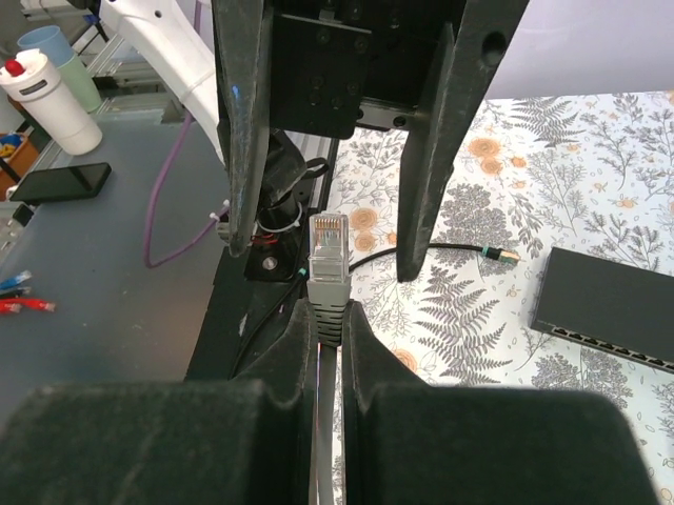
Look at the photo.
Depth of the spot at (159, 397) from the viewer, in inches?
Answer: about 1.3 in
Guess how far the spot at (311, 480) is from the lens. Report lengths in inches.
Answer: about 2.7 in
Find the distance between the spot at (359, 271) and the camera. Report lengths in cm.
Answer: about 52.8 cm
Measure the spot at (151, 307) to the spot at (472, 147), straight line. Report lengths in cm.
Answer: about 51.5 cm
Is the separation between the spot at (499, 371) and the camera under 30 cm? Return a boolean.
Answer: false
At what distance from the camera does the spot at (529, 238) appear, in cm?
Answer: about 51.7 cm
